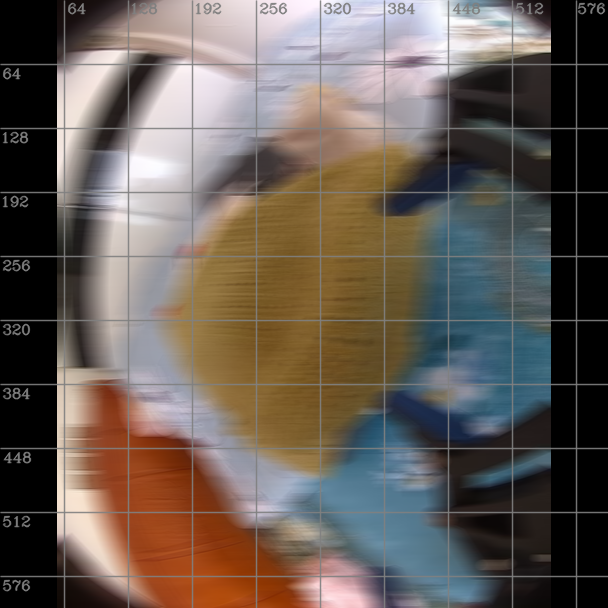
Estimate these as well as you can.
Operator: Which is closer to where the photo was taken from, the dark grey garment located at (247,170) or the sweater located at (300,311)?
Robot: I'd say the sweater.
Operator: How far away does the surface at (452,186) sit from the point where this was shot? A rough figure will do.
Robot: Maybe 73 mm.
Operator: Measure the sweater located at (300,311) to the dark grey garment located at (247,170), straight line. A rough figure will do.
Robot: Roughly 200 mm in a straight line.
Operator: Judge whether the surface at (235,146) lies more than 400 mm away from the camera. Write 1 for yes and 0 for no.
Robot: 1
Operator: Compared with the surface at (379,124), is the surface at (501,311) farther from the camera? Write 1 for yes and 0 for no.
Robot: 0
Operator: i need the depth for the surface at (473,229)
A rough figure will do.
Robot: I'd estimate 213 mm.
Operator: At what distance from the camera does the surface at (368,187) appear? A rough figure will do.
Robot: Approximately 143 mm.
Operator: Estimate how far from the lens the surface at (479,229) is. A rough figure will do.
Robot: It's roughly 208 mm from the lens.
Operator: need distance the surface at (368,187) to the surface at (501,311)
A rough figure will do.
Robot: roughly 191 mm
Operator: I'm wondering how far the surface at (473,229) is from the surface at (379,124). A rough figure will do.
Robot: Straight line: 179 mm.
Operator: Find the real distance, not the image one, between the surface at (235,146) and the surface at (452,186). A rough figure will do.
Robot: ~856 mm
